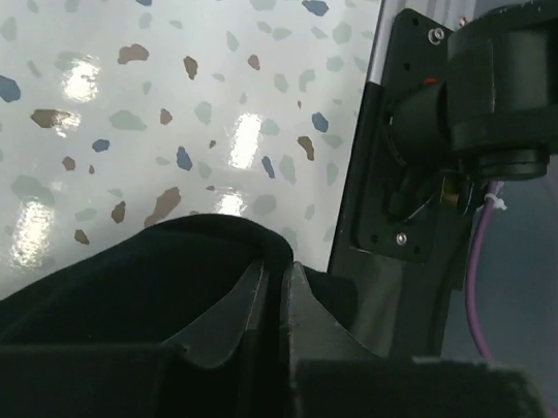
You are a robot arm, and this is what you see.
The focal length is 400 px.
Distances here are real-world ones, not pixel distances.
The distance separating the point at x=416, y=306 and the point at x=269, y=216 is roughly 14.5 centimetres.
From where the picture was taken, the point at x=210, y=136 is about 27.1 centimetres away.
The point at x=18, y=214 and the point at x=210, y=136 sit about 12.0 centimetres from each other.
